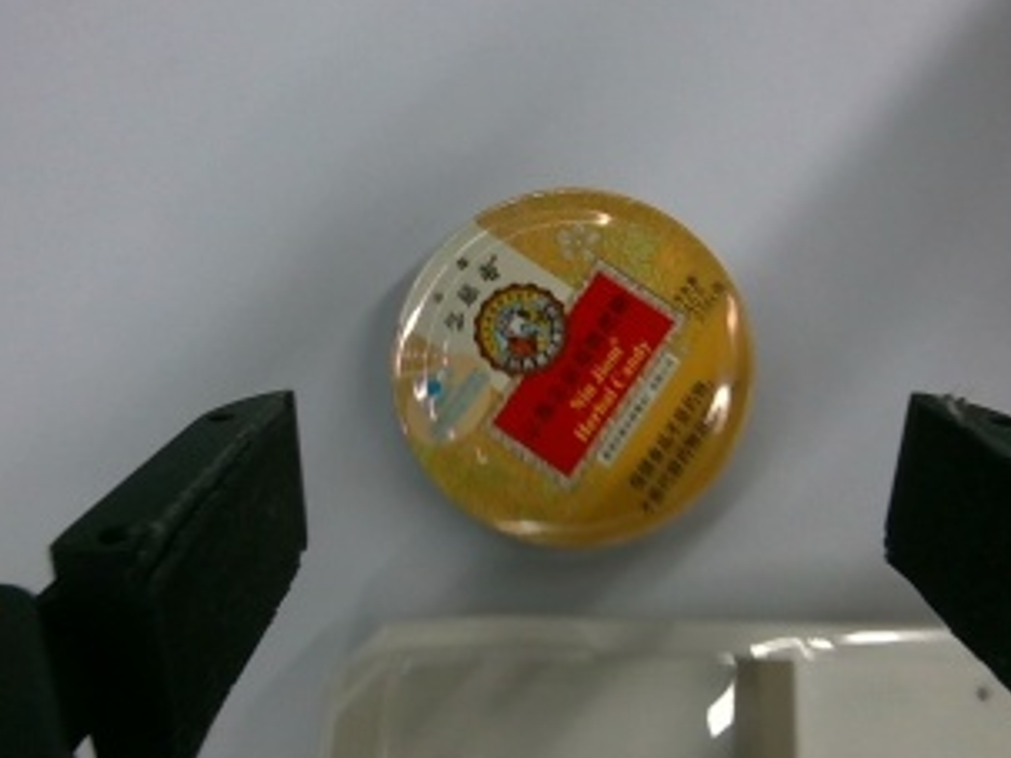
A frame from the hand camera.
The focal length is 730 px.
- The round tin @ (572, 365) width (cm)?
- 7.0 cm.
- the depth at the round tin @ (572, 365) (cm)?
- 14.0 cm.
